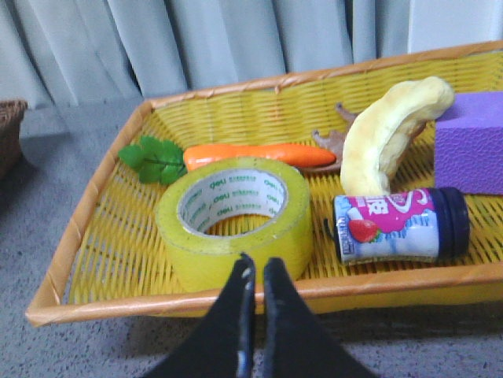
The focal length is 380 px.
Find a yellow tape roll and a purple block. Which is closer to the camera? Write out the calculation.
Yellow tape roll: at (234, 216), depth ≈ 33.6 cm
Purple block: at (471, 142), depth ≈ 28.4 cm
Compare the depths: 28.4 < 33.6
Closer: purple block
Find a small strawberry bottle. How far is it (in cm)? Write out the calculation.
Position in the image: (397, 224)
Edge pixels: (400, 193), (403, 260)
Apparent size = √((403 − 400)² + (260 − 193)²) = 67 px
Real size ≈ 4.3 cm
Depth = focal length × real size / apparent size = 380 × 4.3 / 67 = 24.4 cm
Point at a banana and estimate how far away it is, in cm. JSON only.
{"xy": [389, 127], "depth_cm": 30.5}
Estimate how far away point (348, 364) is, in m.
0.064
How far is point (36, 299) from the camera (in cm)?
21.2
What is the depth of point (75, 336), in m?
0.269
